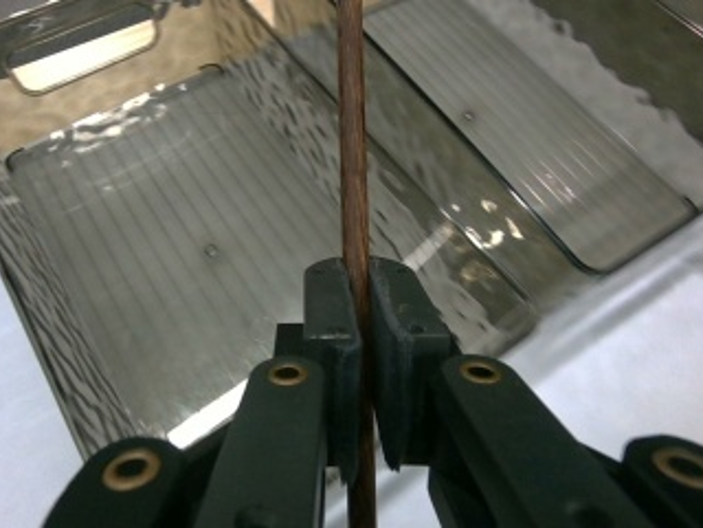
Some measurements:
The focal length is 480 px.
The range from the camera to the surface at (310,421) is 61 mm.
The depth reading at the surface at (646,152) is 305 mm.
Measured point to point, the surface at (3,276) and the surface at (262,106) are 179 mm apart.
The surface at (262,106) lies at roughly 291 mm from the camera.
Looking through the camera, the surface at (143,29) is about 273 mm away.
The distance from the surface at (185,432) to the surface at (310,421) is 176 mm.
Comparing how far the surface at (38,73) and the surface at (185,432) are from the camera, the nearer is the surface at (185,432).
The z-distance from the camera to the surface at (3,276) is 161 mm.
